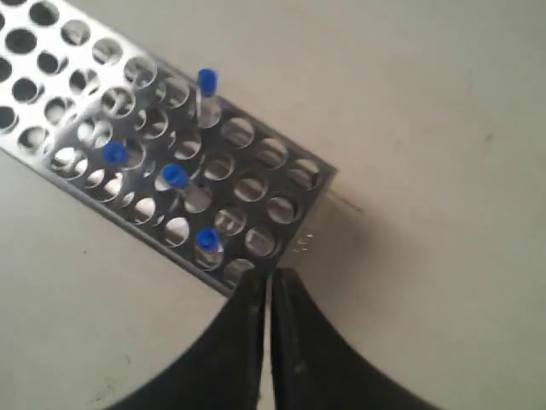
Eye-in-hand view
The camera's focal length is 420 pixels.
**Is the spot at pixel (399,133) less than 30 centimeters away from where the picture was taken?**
no

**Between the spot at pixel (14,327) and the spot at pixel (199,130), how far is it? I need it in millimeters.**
217 millimeters

